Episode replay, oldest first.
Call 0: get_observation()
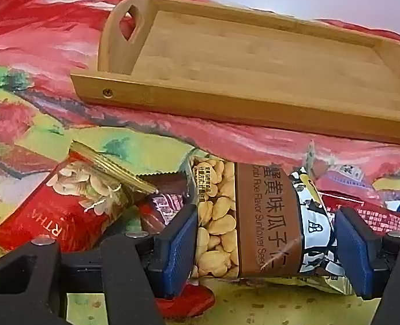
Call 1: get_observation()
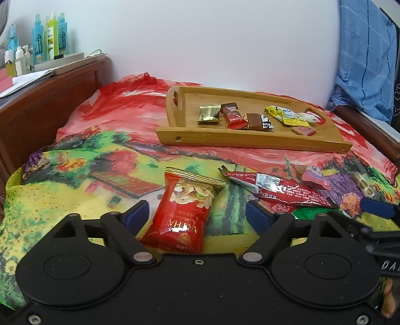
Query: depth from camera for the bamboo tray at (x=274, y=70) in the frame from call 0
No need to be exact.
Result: ~0.43 m
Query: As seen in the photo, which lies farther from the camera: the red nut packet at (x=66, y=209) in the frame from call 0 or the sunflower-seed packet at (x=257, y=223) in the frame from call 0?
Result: The red nut packet
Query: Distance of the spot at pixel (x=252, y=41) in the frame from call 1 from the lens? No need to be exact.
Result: ~0.57 m
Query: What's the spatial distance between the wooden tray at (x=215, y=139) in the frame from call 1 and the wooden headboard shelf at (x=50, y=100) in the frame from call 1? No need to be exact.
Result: ~0.37 m
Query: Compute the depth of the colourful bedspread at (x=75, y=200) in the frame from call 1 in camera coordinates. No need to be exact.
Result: ~0.18 m
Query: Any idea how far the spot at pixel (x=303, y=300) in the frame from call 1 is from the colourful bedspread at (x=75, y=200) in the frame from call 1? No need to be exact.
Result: ~0.23 m
